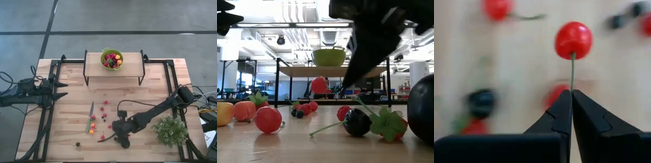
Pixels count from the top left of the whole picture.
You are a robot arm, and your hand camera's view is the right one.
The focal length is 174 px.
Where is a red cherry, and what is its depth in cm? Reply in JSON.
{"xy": [573, 39], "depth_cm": 10.6}
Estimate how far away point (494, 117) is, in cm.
14.8
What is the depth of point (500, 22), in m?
0.16
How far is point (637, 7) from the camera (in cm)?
16.9
